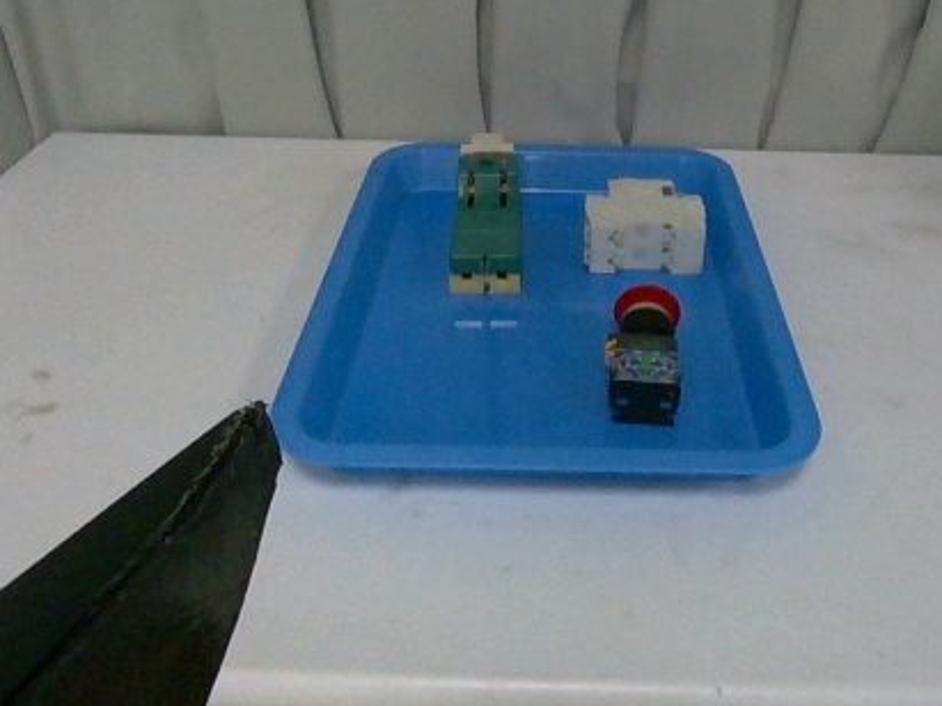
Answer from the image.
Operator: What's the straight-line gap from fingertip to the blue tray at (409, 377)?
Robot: Distance is 0.419 metres.
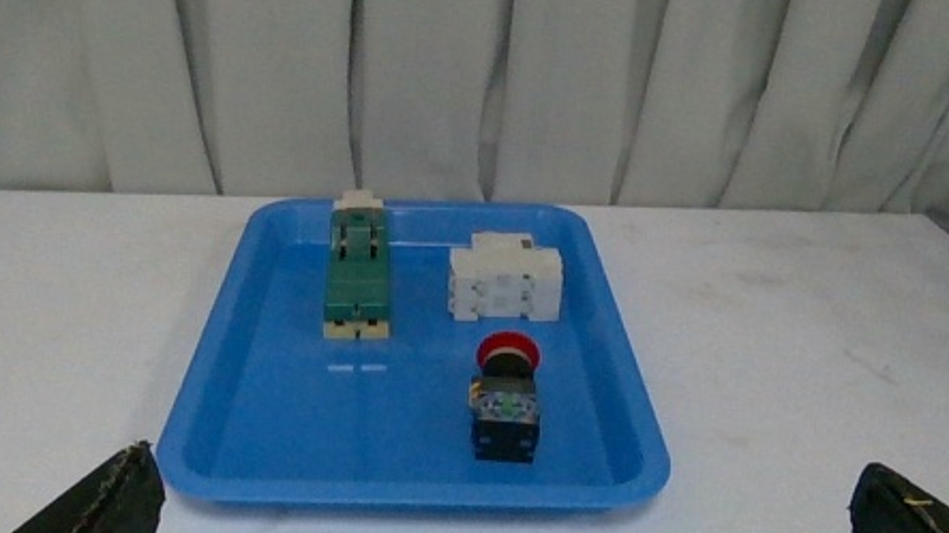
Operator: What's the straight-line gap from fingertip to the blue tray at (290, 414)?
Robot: Distance is 0.422 metres.
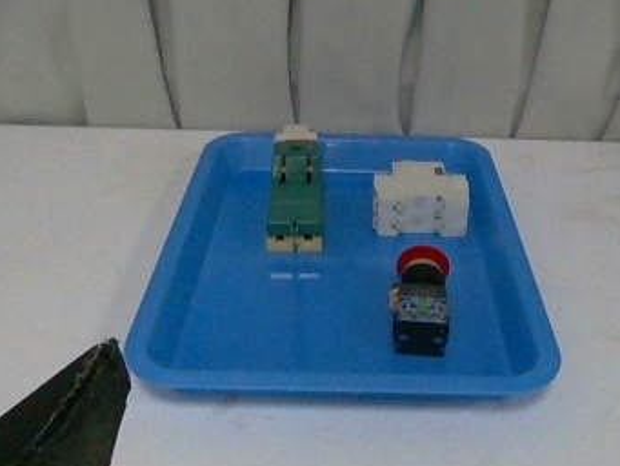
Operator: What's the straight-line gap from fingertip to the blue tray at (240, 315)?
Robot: Distance is 0.422 metres.
